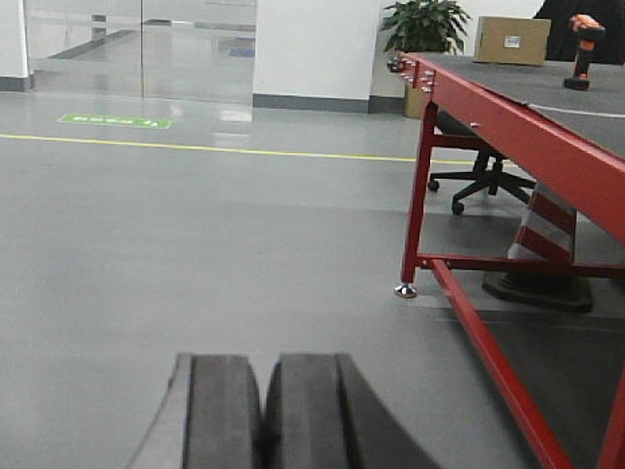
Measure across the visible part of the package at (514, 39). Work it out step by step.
Actual span ≈ 22.8 cm
Opposite edges: (477, 37), (545, 42)
Span in pixels = √((545 − 477)² + (42 − 37)²) = 68 px
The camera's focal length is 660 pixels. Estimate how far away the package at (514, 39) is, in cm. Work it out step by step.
Depth = focal length × actual span / span in pixels = 660 × 22.8 / 68 = 221.3 cm
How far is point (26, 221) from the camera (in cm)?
275.2
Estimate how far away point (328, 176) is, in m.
3.626
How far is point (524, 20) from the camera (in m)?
2.275
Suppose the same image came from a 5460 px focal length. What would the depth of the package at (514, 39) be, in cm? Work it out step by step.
Depth = focal length × actual span / span in pixels = 5460 × 22.8 / 68 = 1830.7 cm
